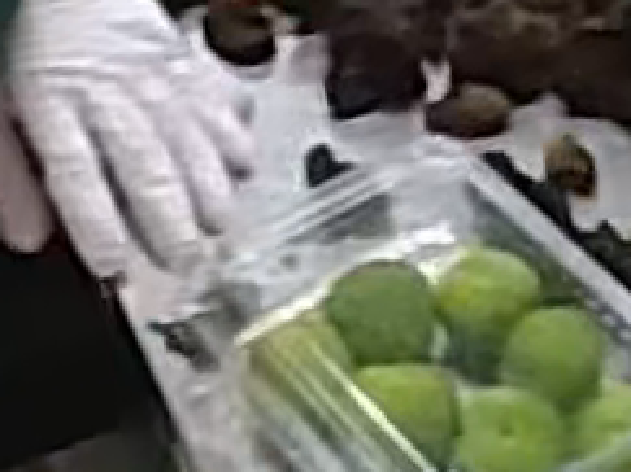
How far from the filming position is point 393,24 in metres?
0.817

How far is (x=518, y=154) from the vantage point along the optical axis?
31.29 inches

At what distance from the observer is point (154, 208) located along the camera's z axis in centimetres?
75.4

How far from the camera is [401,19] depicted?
2.683 ft

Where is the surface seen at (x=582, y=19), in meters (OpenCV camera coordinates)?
(0.110, -0.089, 0.811)

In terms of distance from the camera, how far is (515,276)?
0.689 metres

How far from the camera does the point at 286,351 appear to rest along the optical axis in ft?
2.235

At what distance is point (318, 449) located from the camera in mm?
676

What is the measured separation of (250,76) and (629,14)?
161 millimetres

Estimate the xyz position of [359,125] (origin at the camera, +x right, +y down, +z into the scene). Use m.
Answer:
(0.018, -0.045, 0.809)

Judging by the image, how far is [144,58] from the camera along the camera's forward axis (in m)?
0.800

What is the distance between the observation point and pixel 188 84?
2.590 ft

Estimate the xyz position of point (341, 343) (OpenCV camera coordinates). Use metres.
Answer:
(0.009, 0.038, 0.689)
